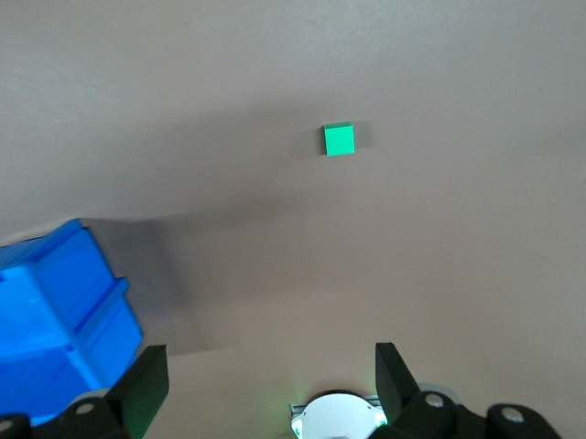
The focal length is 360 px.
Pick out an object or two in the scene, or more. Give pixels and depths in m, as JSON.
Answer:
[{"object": "green cube", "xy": [339, 139], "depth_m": 0.449}]

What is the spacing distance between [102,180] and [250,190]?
21.7 centimetres

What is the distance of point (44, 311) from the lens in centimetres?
42.0

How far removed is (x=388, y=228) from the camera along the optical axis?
0.525m

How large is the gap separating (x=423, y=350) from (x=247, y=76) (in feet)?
1.739

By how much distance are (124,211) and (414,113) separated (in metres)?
0.437

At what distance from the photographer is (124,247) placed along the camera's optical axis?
0.558m

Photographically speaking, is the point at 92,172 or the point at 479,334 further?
the point at 479,334

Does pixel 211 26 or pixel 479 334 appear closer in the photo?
pixel 211 26

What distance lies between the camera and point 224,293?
585 millimetres

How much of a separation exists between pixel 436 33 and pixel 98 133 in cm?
45.6

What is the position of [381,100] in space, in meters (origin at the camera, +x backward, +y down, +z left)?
(-0.452, -0.155, -0.110)

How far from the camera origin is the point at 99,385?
47.4cm

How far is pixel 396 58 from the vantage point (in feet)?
1.413

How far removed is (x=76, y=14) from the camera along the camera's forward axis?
0.425 metres

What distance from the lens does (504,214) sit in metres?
0.508

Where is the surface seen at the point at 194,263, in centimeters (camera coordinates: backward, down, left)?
(-56.4, 6.8, 16.0)

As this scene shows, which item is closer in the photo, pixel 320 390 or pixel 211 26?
pixel 211 26
